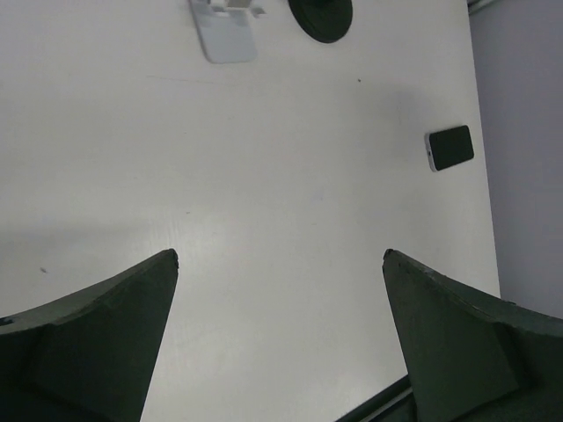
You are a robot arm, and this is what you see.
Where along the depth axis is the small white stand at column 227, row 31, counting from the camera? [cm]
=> 39.2 cm
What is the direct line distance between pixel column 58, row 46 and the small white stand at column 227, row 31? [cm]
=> 17.4 cm
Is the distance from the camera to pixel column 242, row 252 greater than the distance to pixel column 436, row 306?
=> yes
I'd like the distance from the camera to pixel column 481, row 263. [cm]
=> 70.6 cm
